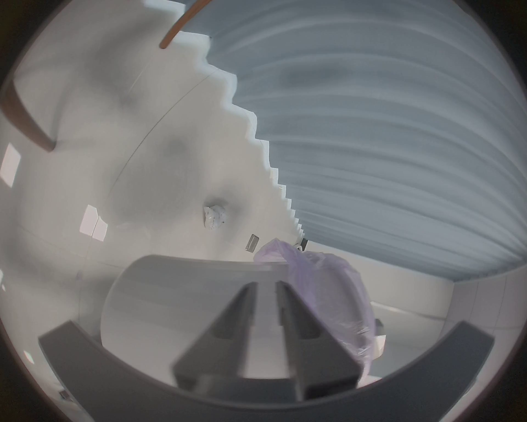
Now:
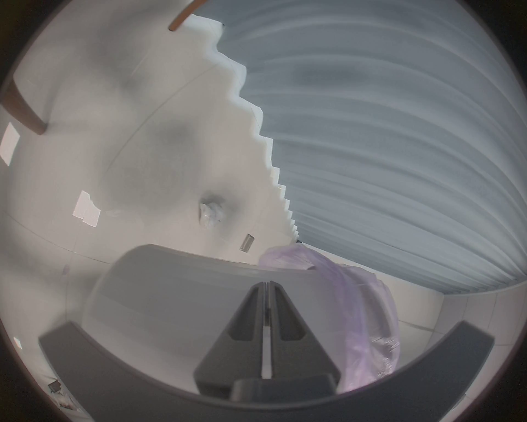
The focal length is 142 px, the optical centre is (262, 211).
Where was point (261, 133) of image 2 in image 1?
[257, 137]
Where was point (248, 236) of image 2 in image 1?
[252, 236]
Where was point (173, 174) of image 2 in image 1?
[177, 182]
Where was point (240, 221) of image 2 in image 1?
[244, 223]
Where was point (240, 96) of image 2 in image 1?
[233, 103]
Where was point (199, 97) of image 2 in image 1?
[195, 108]
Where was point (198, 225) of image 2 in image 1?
[204, 228]
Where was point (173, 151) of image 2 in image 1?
[175, 160]
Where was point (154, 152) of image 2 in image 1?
[157, 163]
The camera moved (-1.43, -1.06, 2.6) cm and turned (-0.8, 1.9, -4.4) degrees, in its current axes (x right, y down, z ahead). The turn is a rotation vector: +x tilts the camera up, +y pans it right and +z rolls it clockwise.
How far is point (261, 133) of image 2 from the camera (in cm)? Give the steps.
Match in image 1: (257, 137)
Lens distortion: too large to triangulate
Estimated depth: about 64.0 cm
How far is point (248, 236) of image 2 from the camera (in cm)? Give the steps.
Match in image 1: (252, 236)
Lens distortion: small
With the camera's turn undone = (252, 236) rotated by (0.8, -1.9, 4.4) degrees = (245, 233)
Parallax in x = 245 - 248 = -3 px, too small to triangulate
Estimated depth: about 92.6 cm
